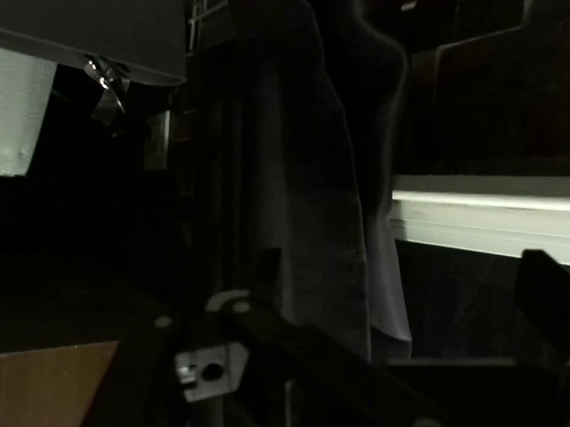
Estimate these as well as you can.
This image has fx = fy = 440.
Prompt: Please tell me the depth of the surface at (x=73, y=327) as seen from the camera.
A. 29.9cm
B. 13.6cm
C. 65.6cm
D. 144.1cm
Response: C

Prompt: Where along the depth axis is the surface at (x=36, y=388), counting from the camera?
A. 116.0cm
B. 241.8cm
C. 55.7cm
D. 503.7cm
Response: C

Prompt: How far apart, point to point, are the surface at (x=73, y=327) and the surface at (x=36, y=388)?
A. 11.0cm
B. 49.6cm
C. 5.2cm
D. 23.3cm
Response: A

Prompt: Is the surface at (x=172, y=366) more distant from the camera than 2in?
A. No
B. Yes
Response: B

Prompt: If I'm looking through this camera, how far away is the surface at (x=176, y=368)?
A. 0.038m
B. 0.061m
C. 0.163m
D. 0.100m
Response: D

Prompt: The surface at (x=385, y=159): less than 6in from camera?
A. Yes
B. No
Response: B

